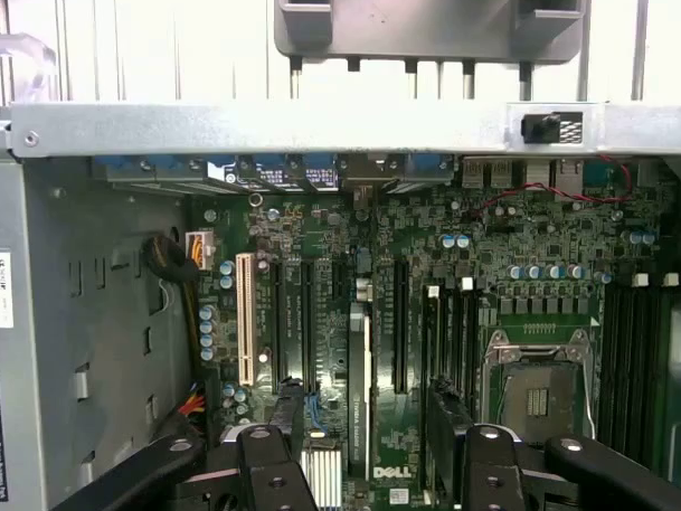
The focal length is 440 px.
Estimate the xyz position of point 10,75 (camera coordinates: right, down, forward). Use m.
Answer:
(-0.225, -0.123, 0.300)

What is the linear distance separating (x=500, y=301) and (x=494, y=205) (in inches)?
2.53

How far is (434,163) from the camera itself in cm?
17.4

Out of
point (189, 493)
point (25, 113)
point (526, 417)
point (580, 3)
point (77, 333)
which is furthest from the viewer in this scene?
point (526, 417)

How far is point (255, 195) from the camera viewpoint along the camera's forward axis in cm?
28.8

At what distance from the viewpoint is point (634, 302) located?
29.3cm

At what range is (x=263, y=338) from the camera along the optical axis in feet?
0.973

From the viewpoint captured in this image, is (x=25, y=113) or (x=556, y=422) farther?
(x=556, y=422)

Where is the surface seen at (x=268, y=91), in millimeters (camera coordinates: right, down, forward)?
(-49, -113, 304)

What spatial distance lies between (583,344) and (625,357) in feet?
0.101

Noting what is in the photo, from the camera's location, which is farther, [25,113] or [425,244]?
[425,244]

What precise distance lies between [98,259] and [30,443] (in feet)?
0.245

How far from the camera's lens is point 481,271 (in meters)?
0.294

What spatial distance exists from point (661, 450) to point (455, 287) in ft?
0.614

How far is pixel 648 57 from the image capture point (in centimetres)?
30.3

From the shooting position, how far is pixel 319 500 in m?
0.303

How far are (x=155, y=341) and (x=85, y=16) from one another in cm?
23.1

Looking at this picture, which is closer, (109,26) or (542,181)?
(542,181)

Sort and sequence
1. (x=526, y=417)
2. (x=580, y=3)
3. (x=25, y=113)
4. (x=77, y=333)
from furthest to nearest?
(x=526, y=417)
(x=580, y=3)
(x=77, y=333)
(x=25, y=113)

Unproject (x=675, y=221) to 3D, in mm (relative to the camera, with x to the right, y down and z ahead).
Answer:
(224, -22, 289)

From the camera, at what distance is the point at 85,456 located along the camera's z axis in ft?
0.589

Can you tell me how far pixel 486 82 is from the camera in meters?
0.304

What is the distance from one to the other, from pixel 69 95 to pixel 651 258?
1.358 feet
